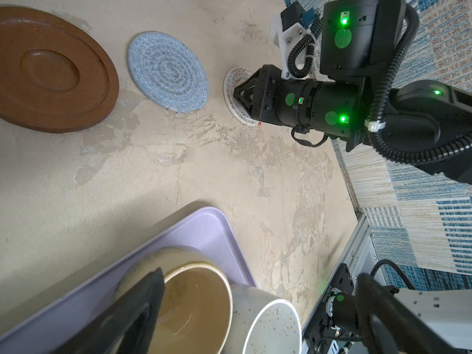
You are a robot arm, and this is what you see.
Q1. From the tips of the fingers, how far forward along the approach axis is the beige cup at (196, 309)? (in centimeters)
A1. The along-axis distance from the fingertips to the beige cup at (196, 309) works out to 6.5cm.

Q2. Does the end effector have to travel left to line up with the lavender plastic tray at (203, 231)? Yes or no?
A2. yes

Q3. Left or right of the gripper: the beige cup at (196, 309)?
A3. Relative to the gripper, the beige cup at (196, 309) is on the left.

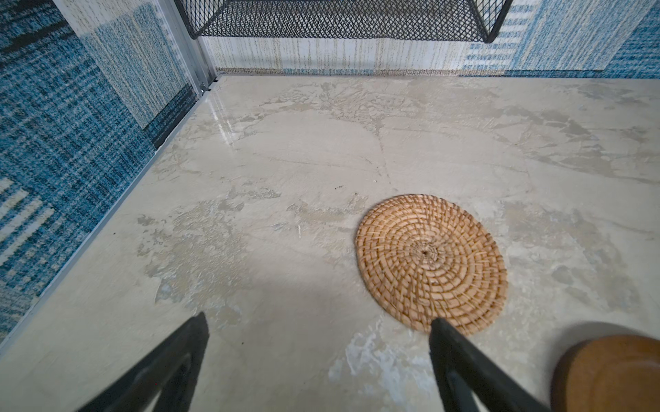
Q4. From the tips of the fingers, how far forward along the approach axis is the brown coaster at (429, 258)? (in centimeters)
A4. The along-axis distance from the fingertips to the brown coaster at (429, 258) works out to 7.5cm.

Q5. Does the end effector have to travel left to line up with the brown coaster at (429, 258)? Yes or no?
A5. no

